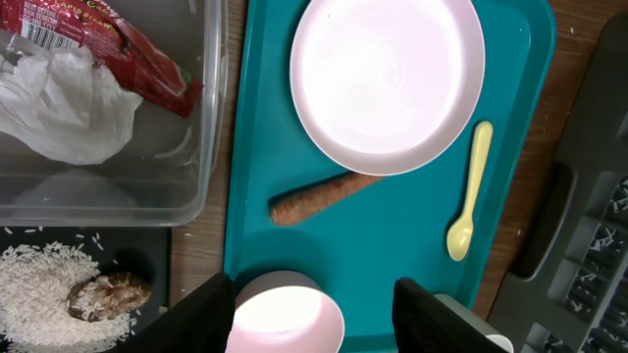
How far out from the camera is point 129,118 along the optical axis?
0.242 metres

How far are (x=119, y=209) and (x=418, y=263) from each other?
31.2cm

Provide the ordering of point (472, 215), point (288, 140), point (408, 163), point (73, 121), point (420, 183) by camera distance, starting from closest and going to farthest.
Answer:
1. point (73, 121)
2. point (288, 140)
3. point (408, 163)
4. point (420, 183)
5. point (472, 215)

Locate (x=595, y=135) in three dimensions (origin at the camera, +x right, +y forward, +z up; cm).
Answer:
(30.3, 34.1, 4.5)

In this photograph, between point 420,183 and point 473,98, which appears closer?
point 473,98

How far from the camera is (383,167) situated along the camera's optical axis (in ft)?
1.039

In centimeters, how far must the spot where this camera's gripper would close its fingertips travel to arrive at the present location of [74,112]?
21.3

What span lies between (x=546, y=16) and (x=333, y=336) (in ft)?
1.255

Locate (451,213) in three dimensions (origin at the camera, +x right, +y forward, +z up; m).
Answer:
(0.157, 0.364, -0.041)

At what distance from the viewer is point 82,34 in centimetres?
22.6

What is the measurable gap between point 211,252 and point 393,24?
10.82 inches

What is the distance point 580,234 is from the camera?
348mm

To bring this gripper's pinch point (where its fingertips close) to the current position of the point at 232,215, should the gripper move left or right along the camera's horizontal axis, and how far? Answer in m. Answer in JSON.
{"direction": "left", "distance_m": 0.075}

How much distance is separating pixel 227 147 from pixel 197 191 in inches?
3.87

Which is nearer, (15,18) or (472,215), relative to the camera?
(15,18)

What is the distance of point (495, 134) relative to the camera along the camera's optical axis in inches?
13.74

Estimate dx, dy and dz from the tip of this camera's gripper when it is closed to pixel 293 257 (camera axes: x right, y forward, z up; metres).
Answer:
(-0.021, 0.238, -0.050)

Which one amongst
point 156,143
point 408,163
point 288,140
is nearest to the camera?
point 156,143

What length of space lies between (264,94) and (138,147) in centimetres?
11.4

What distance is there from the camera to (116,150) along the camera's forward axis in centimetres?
24.0

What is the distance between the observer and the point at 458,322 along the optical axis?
0.066 meters

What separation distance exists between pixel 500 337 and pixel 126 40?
429 millimetres

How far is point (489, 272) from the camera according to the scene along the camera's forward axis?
410 mm

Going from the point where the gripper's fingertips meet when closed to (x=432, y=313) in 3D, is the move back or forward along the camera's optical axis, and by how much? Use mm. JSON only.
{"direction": "back", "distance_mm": 26}

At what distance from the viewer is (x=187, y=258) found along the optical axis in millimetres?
310

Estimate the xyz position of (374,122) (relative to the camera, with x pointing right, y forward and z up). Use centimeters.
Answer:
(5.7, 30.9, 5.3)

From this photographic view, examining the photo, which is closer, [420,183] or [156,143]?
[156,143]
